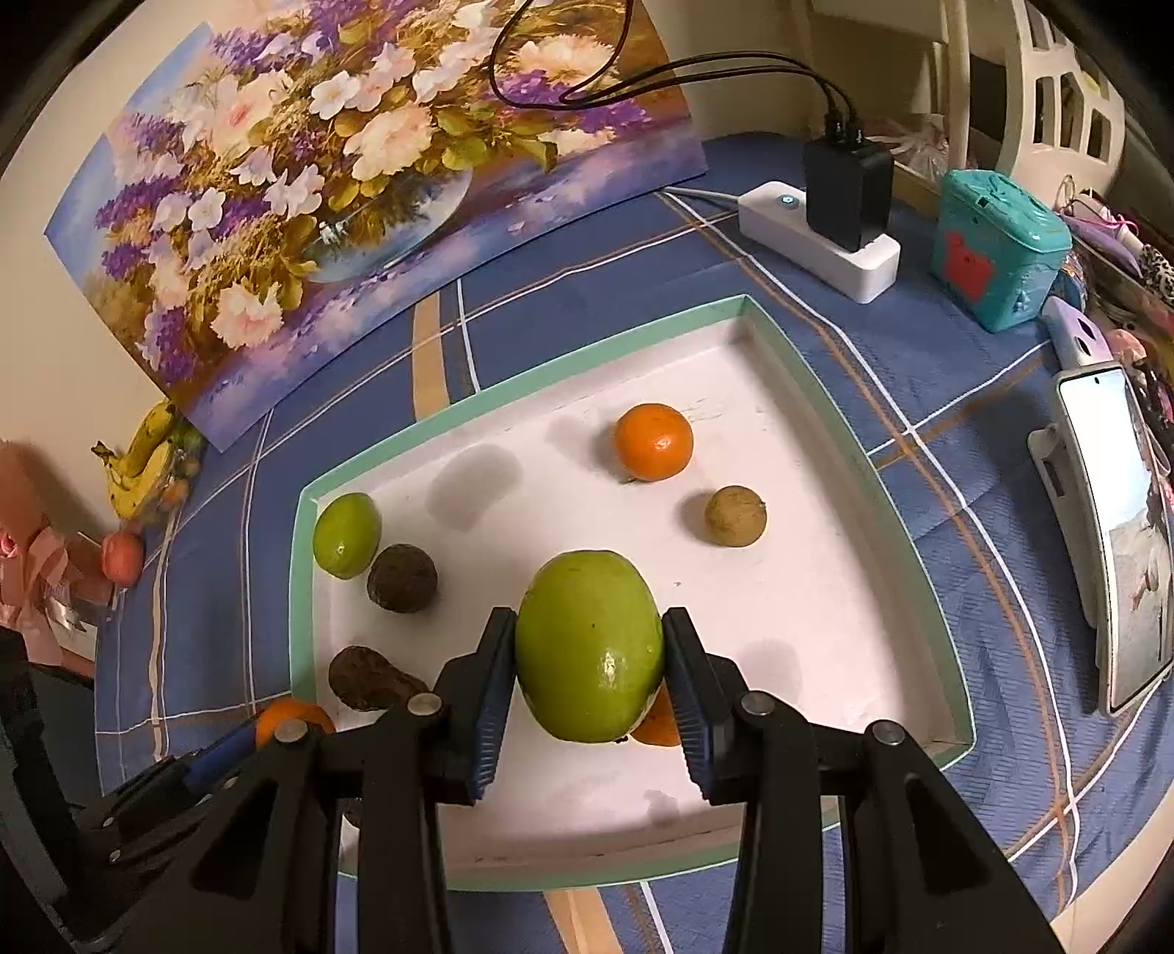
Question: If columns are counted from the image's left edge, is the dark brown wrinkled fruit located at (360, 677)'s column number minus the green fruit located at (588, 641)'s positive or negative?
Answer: Negative.

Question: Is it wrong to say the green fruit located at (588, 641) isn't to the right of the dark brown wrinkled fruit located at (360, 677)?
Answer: Yes.

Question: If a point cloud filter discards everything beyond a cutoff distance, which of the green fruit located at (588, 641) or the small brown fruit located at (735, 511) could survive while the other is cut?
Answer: The green fruit.

